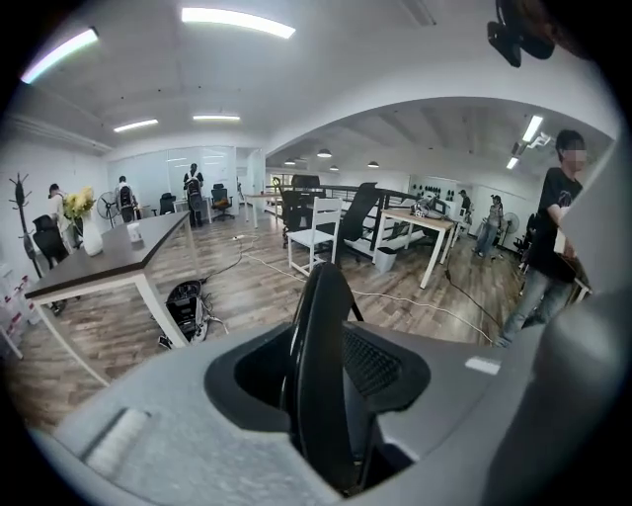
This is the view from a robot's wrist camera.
1. For this image, determine the depth of point (432, 206). Measure in feet.
Approx. 4.7ft.
2. What's the camera's distance to point (355, 295) (feet)?
Approx. 4.6ft.
3. depth from camera for point (203, 330)
Measure in feet.
Approx. 2.8ft.
4. what is the distance from camera to point (263, 154) minus the distance to point (282, 137)
Measure in feet.
Approx. 3.2ft.
5. Give me the direct distance from point (203, 163) to point (432, 206). Measure in feet.
Approx. 19.4ft.
6. Point (175, 250) is it farther from camera than point (203, 163)? (yes/no)
No.
